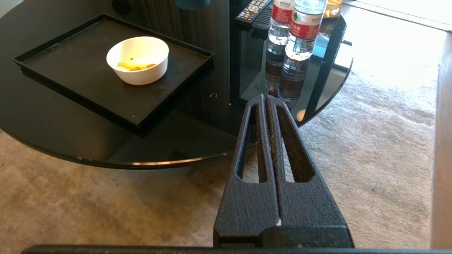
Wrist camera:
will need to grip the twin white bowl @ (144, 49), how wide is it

12.2 cm

